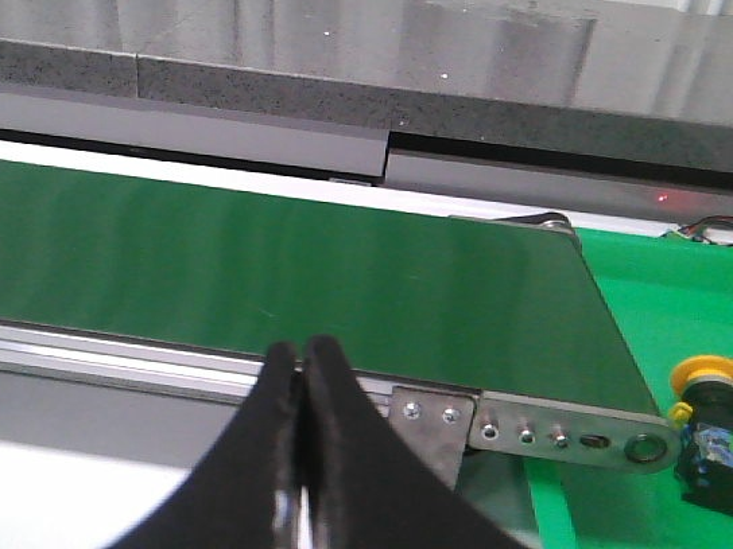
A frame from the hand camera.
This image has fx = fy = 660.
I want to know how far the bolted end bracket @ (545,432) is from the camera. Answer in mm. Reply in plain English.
From where the picture was taken, the bolted end bracket @ (545,432) is about 270 mm away.
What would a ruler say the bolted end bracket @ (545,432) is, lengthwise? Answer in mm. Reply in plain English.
The longest side of the bolted end bracket @ (545,432) is approximately 81 mm.
